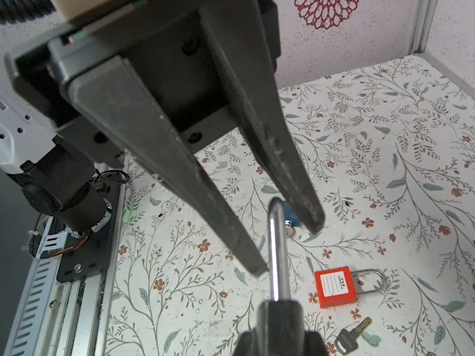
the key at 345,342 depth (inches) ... 13.6
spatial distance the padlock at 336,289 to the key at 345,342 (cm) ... 5.6
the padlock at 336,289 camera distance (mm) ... 368
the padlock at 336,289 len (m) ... 0.093
